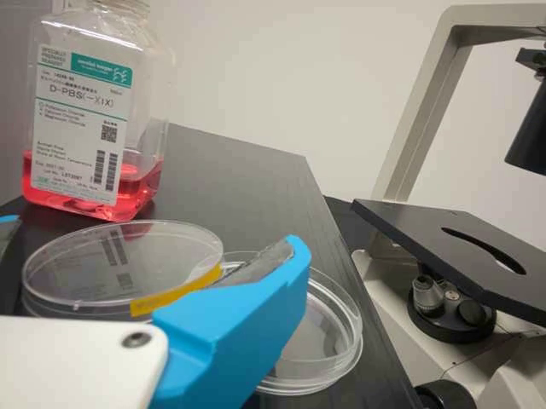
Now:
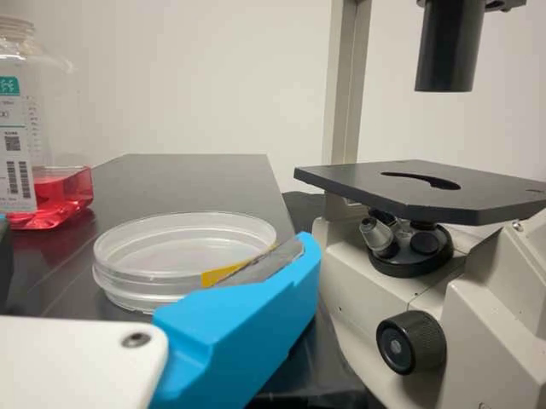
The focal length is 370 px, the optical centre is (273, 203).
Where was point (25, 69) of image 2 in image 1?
[140, 61]
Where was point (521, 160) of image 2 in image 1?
hidden
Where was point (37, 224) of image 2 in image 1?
[108, 216]
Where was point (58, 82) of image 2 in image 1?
[161, 77]
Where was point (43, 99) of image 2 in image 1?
[147, 93]
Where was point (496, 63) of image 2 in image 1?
hidden
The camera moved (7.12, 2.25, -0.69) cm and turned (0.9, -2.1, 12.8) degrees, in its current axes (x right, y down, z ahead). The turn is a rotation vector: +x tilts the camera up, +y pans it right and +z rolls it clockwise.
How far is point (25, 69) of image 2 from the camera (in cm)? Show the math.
Match in image 1: (140, 61)
Lens distortion: small
Without the rotation = (140, 61) rotated by (-0.9, 2.1, -12.8) degrees = (129, 100)
Disparity in x = 129 − 25 = 104 px
Pixels from centre = 129 − 273 = -144 px
Depth = (focal length × move right − pixels from centre × move ahead) ÷ disparity = (370 × 7.12 − (-144) × (-0.69)) ÷ 104 = (2634.4 − 99.36) ÷ 104 = 2535.04 ÷ 104 = 24.4 cm
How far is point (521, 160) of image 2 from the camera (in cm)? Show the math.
Match in image 1: hidden, so can't triangulate
Depth ≈ 99.5 cm
